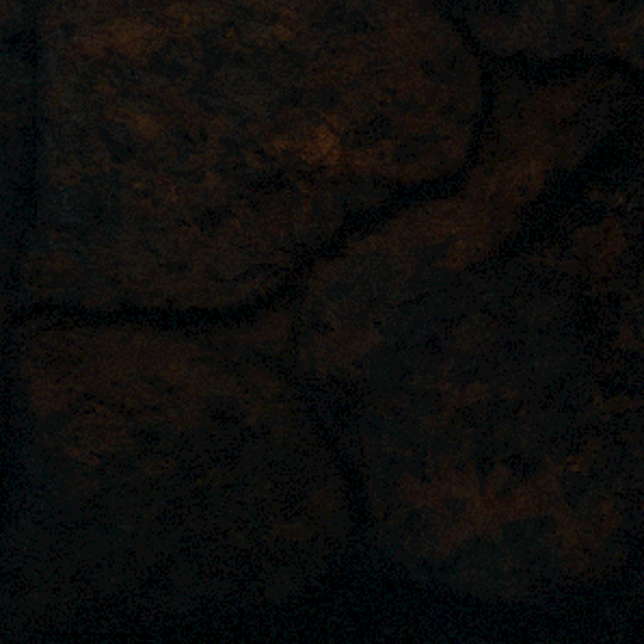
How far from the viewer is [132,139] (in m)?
2.92

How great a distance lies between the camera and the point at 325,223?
2.98 metres

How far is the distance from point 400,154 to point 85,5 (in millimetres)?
1345

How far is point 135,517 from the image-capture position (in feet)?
8.74

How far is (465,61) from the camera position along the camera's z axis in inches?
114

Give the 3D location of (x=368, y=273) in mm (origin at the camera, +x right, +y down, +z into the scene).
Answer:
(223, -216, 3089)

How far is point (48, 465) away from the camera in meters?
2.74

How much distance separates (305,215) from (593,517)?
195 centimetres

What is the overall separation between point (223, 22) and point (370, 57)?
1.92 ft

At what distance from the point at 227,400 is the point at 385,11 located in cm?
169

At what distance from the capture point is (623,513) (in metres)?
3.15

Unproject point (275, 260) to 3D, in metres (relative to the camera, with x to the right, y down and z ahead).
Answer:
(-0.18, -0.26, 3.00)

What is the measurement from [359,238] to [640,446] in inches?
66.7

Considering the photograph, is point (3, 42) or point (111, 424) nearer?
point (111, 424)

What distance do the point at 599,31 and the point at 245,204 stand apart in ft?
6.01

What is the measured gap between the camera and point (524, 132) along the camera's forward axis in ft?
9.96

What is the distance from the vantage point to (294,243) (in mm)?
2996

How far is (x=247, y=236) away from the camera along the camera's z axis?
2.94 m

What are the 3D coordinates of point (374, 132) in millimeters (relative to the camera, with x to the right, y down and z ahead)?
(228, -759, 2792)
